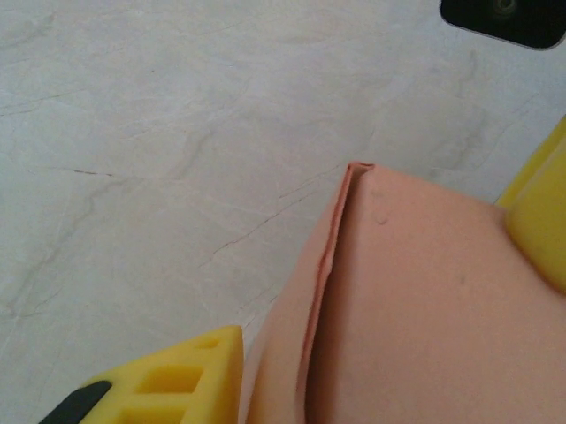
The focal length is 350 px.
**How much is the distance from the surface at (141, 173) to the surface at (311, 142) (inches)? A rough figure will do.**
Approx. 4 inches.

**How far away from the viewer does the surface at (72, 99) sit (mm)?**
Approx. 188 millimetres.

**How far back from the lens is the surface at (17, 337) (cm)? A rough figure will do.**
Approx. 12 centimetres.

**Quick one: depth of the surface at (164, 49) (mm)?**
Approx. 230 millimetres.

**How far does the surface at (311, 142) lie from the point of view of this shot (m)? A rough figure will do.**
Approx. 0.21 metres.

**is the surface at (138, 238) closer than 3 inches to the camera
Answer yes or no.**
No.

